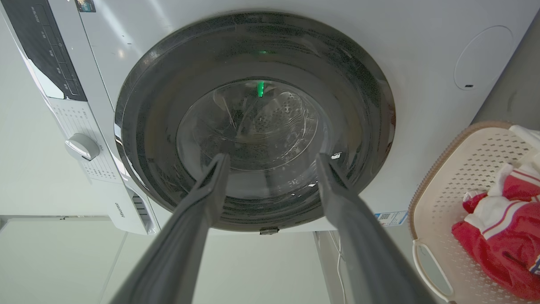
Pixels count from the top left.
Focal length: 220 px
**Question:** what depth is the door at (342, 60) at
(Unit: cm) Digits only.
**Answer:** 30.5

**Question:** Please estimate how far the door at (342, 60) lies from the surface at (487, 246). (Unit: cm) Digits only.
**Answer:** 44.3

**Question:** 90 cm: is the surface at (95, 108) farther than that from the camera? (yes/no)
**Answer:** No

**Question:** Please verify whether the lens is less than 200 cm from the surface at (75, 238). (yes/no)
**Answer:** Yes

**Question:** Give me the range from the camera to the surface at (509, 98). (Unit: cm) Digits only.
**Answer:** 40.0

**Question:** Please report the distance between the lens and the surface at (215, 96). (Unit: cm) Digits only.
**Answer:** 36.6

